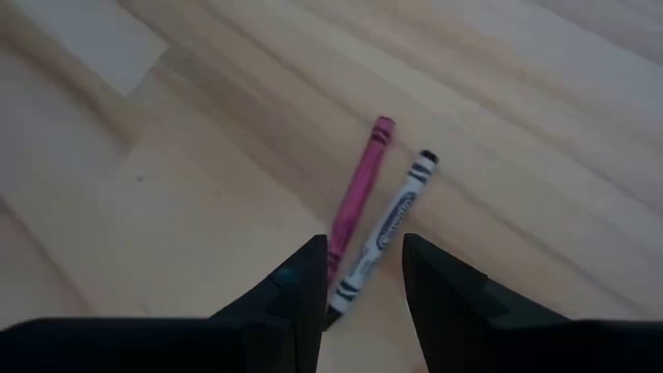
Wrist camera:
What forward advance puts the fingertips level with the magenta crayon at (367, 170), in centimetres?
6

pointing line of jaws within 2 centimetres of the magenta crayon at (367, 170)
yes

